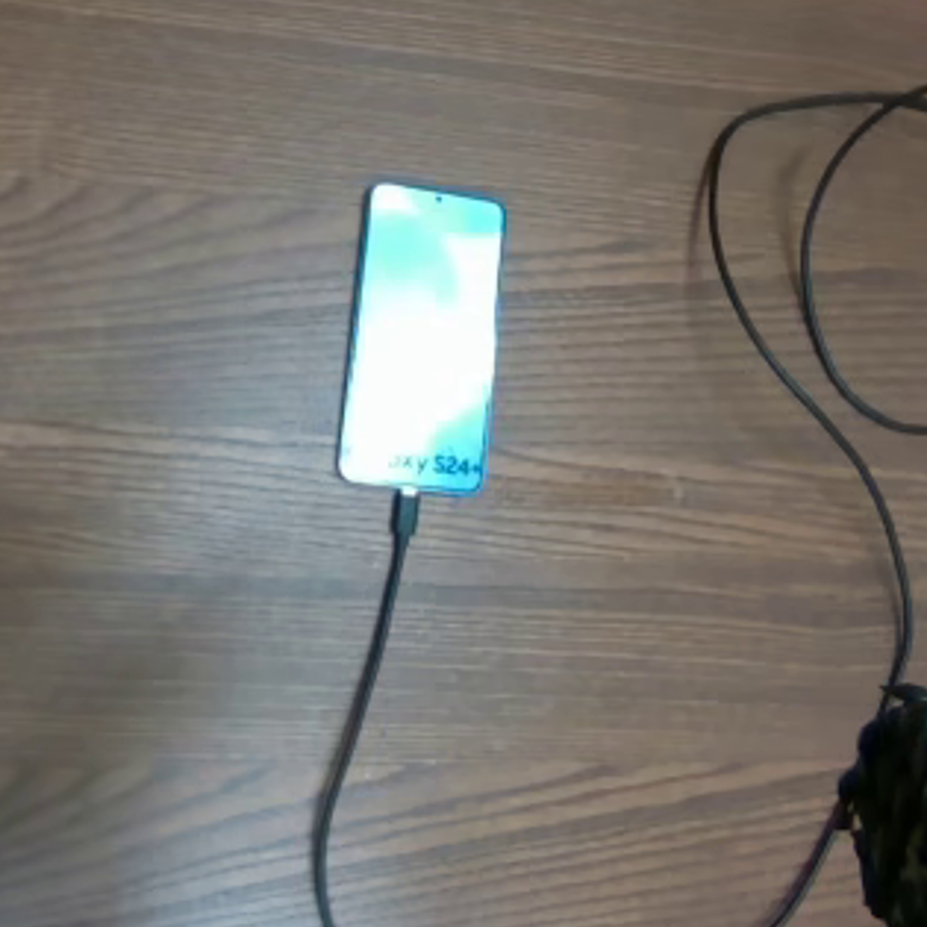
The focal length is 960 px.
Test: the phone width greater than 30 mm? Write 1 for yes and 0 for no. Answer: 1
